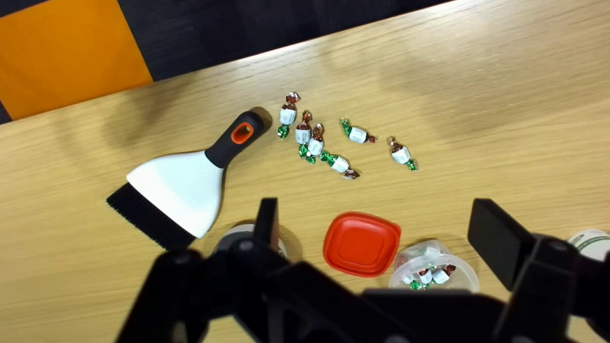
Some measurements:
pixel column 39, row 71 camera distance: 1359 millimeters
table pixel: column 526, row 68
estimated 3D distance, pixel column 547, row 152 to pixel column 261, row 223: 492 millimeters
